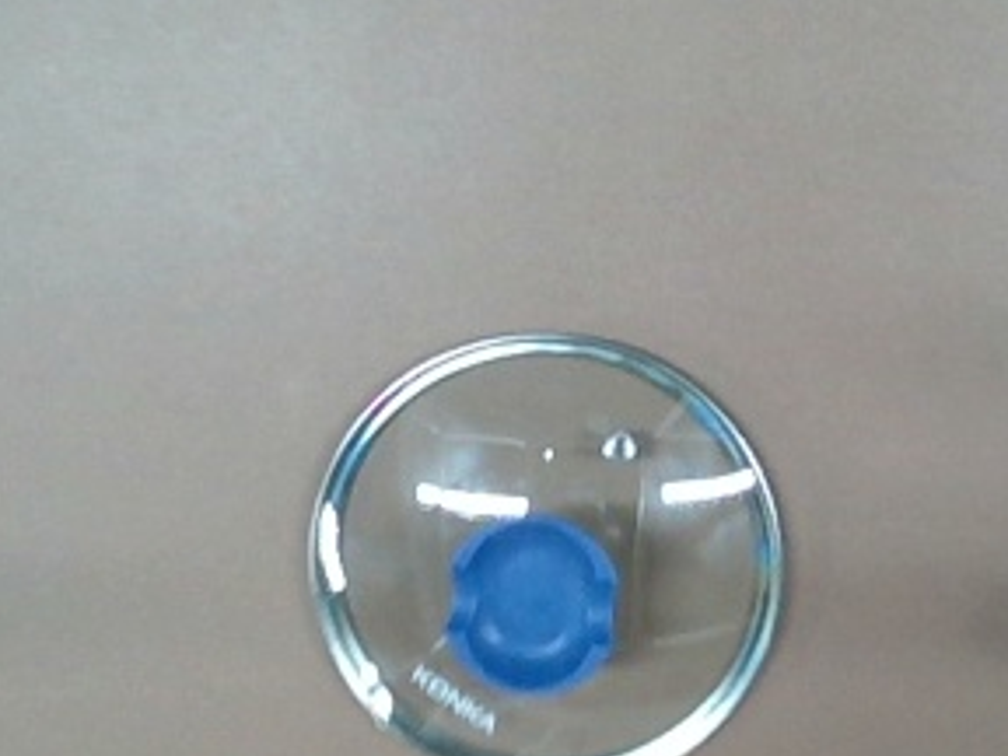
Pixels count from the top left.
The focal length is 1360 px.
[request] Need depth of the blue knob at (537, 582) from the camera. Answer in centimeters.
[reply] About 45.1 centimeters.
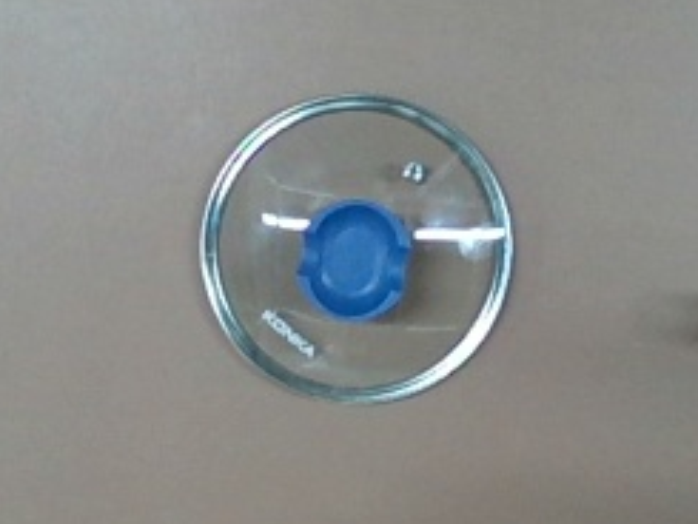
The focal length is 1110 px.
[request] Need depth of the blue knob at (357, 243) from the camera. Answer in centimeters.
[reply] About 56.4 centimeters.
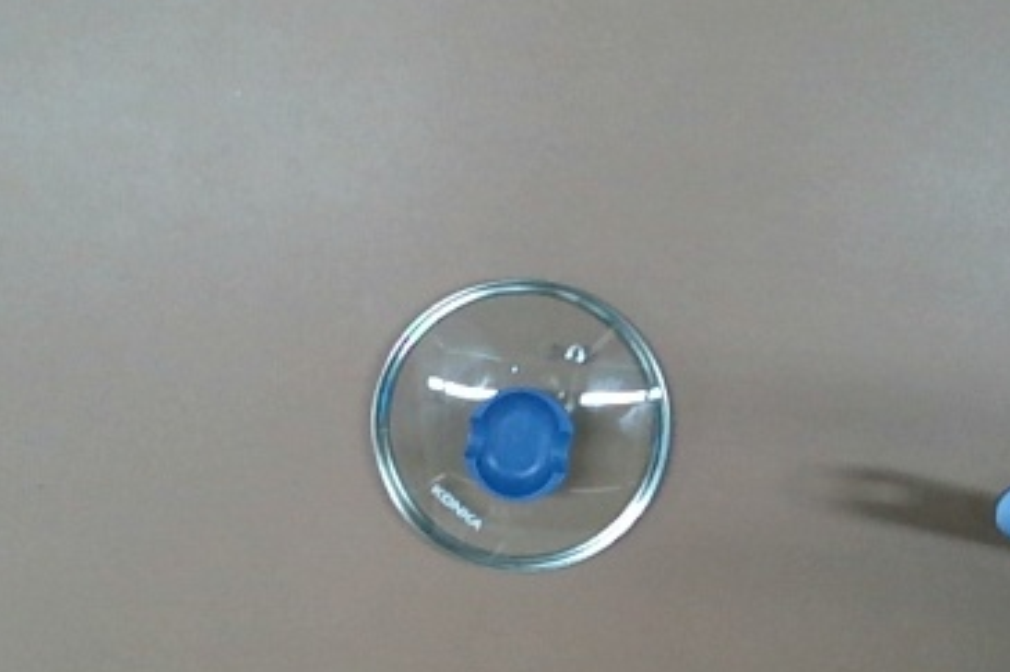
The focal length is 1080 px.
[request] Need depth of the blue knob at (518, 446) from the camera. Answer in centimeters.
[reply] About 57.4 centimeters.
